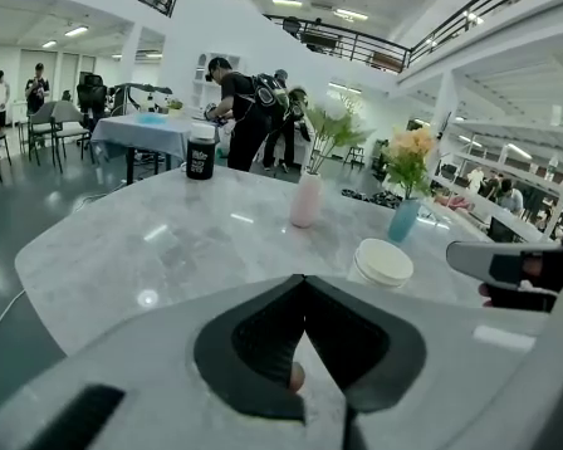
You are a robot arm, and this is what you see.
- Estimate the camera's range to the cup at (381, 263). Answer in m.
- around 0.22 m
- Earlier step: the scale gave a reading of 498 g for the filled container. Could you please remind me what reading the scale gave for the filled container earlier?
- 498 g
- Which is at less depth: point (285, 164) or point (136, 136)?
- point (136, 136)
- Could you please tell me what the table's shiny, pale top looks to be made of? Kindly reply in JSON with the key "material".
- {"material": "marble or a marble-like stone"}
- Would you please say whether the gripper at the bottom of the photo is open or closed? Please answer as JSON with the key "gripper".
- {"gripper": "closed"}
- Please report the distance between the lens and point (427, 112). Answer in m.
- around 3.74 m
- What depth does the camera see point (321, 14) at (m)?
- around 3.13 m
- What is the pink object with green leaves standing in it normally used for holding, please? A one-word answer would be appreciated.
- Flowers
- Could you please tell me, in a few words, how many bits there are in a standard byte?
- Eight bits
